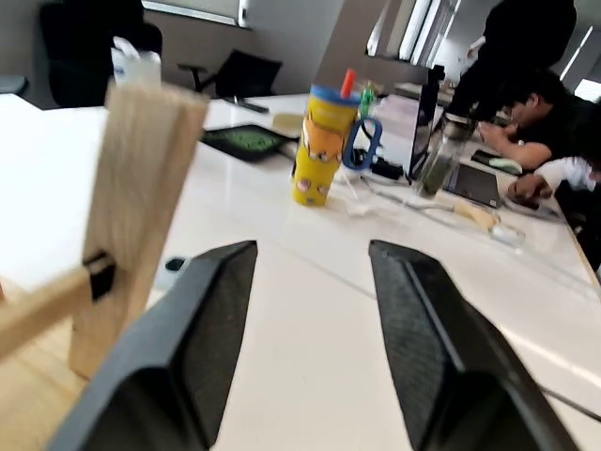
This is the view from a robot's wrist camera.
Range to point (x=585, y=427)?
28.4 cm
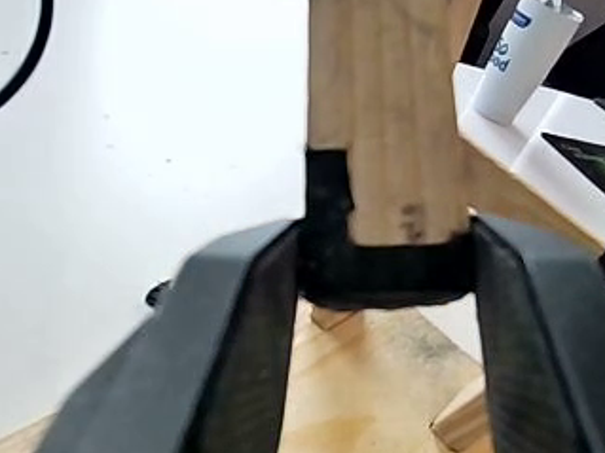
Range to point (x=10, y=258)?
29.9 cm
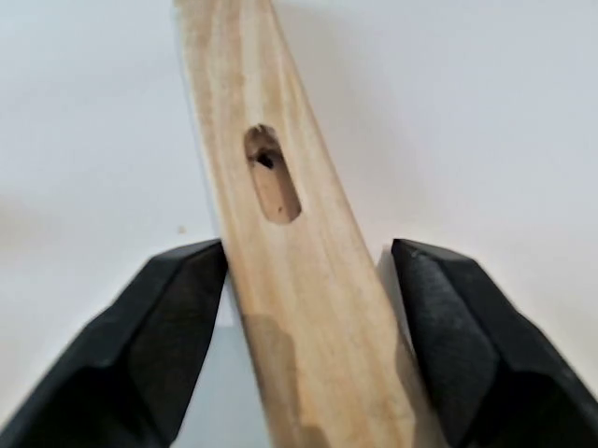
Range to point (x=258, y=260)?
8.2 cm
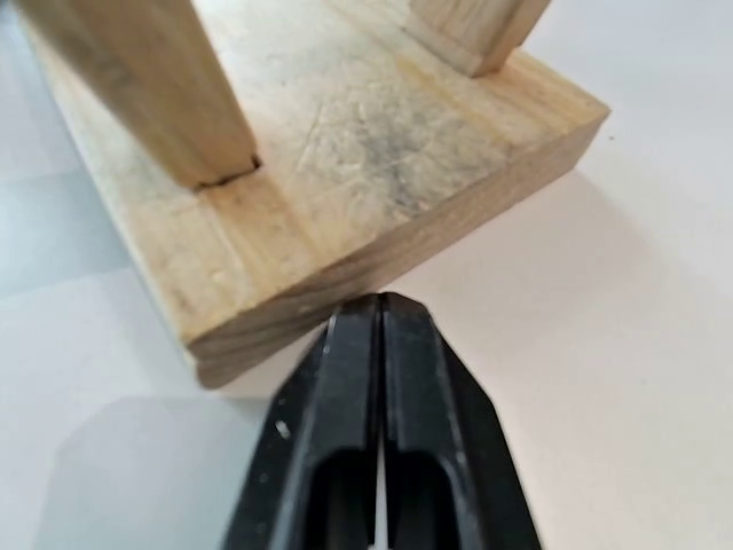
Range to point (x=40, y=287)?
8.3 cm
